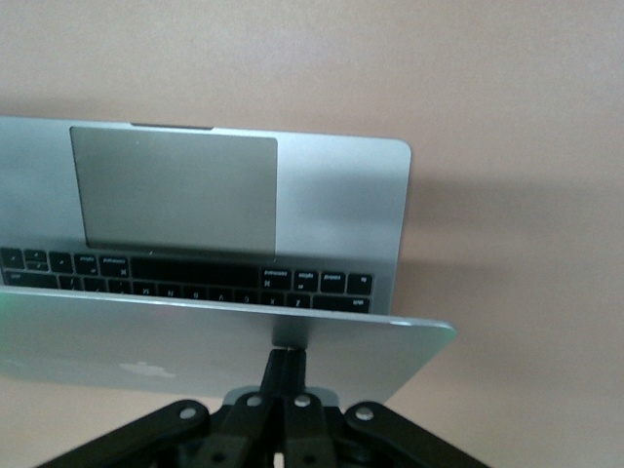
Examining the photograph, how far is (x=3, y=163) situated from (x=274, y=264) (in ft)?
0.643

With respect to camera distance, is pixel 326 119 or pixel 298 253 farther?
pixel 298 253

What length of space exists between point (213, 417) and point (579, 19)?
10.91 inches

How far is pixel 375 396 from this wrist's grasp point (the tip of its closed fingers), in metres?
0.058

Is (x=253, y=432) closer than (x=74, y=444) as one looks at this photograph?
Yes

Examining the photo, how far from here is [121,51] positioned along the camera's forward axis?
23.3 centimetres

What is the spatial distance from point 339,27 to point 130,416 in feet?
1.138

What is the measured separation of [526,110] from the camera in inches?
9.16

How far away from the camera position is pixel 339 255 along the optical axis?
0.853ft

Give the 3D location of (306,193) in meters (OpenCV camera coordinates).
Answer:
(-0.005, -0.027, 0.247)

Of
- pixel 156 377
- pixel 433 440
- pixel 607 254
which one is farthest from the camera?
pixel 607 254

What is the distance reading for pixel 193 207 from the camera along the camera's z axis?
0.830ft

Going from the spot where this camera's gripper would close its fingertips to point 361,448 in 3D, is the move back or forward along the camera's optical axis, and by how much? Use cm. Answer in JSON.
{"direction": "back", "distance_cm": 5.9}

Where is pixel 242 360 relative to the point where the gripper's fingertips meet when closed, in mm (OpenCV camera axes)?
(-23, -2, 11)

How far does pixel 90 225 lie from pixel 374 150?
20.2 cm

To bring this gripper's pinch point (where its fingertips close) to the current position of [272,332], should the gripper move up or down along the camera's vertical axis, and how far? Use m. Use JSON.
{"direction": "up", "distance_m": 0.021}

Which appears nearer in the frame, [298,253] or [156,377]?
[156,377]

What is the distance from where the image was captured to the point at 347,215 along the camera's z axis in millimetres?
251

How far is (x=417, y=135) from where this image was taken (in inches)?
9.46

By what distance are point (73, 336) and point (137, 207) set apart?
0.109 metres

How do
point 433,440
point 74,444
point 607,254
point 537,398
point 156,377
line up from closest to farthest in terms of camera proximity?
point 433,440, point 156,377, point 607,254, point 537,398, point 74,444

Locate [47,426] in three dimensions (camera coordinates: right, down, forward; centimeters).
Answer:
(-23.9, 17.1, 33.5)

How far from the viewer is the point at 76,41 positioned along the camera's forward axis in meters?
0.232

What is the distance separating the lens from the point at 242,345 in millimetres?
161

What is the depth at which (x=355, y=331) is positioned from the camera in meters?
0.141

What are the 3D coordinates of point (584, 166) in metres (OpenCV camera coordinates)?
(0.175, -0.045, 0.242)

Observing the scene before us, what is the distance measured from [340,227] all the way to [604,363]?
232 mm
